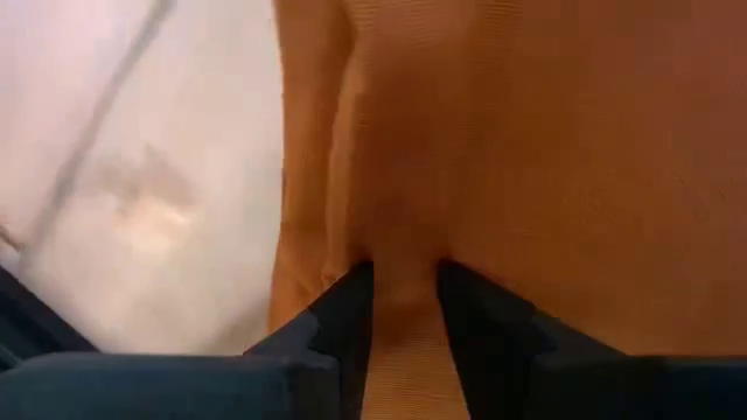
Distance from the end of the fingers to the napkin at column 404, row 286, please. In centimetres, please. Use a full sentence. The separation between the fingertips and the napkin at column 404, row 286 measures 0.3 cm.
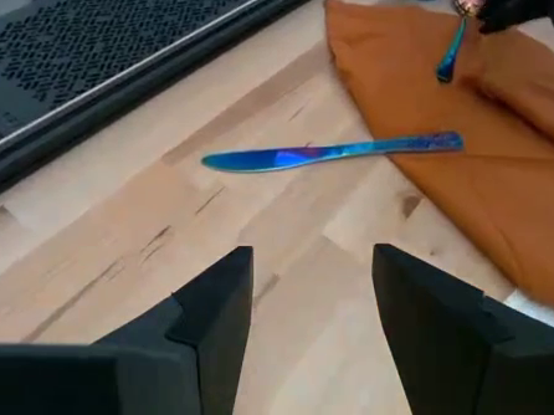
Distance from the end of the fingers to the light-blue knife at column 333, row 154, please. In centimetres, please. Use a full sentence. The separation between the fingertips and the light-blue knife at column 333, row 154 measures 23.5 cm.
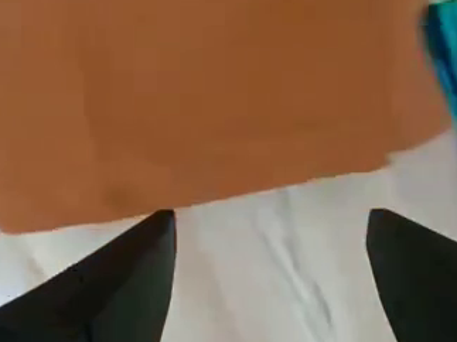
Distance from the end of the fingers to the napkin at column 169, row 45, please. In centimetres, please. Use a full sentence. The separation between the fingertips and the napkin at column 169, row 45 measures 10.0 cm.
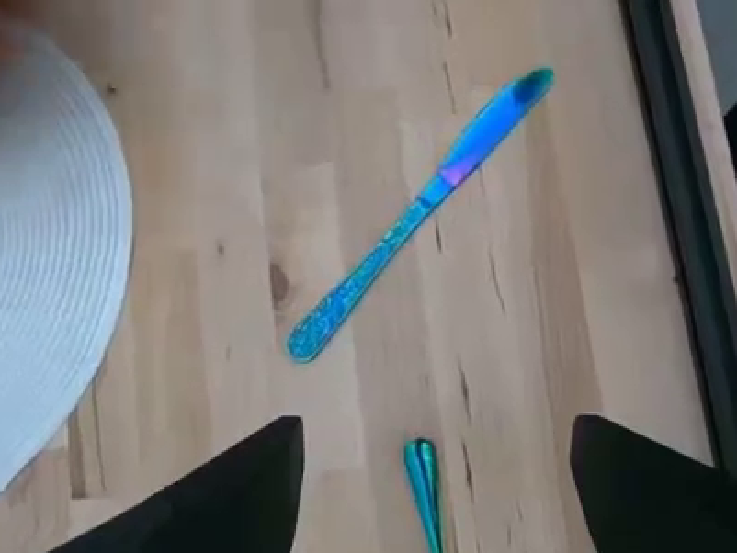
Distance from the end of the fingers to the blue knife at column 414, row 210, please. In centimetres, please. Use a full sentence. The separation between the fingertips and the blue knife at column 414, row 210 measures 25.2 cm.
